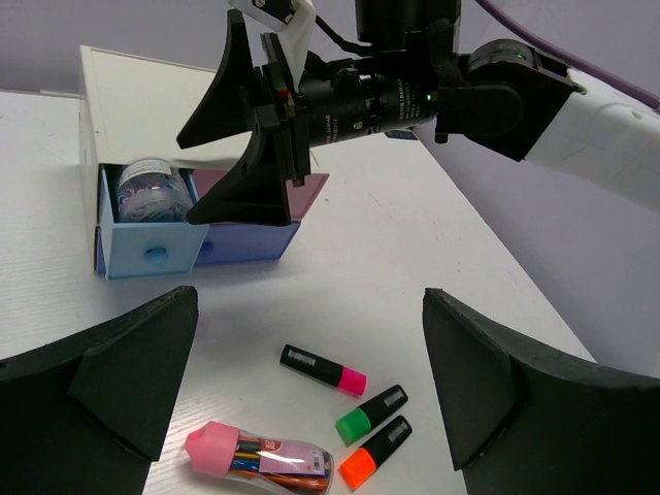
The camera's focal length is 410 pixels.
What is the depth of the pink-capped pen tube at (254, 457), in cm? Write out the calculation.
Real span ~ 13.5 cm
Opposite edges: (185, 442), (332, 475)
Span in the image = sqrt((332 - 185)**2 + (475 - 442)**2) = 151 px
Distance = focal length * real span / span in the image = 410 * 13.5 / 151 = 36.7 cm
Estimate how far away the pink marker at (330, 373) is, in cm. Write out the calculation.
Real span ~ 10.6 cm
Opposite edges: (282, 354), (365, 388)
Span in the image = sqrt((365 - 282)**2 + (388 - 354)**2) = 90 px
Distance = focal length * real span / span in the image = 410 * 10.6 / 90 = 48.3 cm
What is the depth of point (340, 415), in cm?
45.6
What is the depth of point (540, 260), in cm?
83.5
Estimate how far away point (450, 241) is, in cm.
76.5
